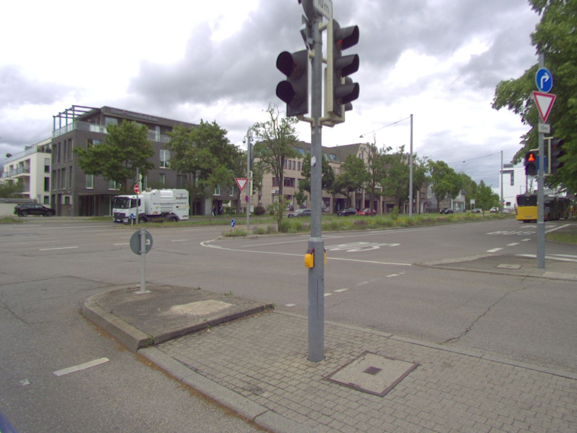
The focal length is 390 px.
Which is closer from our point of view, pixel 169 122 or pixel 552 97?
pixel 552 97

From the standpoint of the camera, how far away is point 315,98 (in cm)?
381

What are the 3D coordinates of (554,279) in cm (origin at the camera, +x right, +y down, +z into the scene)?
(492, 114, 723)

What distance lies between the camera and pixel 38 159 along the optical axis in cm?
6092

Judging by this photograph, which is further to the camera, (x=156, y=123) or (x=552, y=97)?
(x=156, y=123)

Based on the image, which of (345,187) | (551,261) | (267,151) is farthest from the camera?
(345,187)

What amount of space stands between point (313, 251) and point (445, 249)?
4.14 metres

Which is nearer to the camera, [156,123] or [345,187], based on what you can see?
[156,123]

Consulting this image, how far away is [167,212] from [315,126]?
108 feet

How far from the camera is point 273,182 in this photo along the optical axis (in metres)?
76.2

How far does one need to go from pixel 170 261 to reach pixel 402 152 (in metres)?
60.7

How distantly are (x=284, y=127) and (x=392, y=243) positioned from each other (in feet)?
89.2

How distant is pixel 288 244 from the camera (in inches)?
590

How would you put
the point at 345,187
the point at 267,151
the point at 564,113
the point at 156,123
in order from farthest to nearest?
the point at 345,187 → the point at 156,123 → the point at 267,151 → the point at 564,113

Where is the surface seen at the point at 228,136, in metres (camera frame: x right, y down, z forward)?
(-7.37, -9.57, 48.54)

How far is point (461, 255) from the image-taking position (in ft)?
35.0

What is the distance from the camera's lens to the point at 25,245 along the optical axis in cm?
1528

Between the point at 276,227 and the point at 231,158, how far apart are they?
25.5m

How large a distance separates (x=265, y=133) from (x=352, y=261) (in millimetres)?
34414

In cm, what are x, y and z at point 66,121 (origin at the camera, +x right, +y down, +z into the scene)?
(-2889, -1206, 5179)

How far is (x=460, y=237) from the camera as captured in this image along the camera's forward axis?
1714 centimetres

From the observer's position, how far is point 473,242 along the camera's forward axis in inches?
562

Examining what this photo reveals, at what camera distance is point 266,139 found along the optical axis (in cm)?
4361
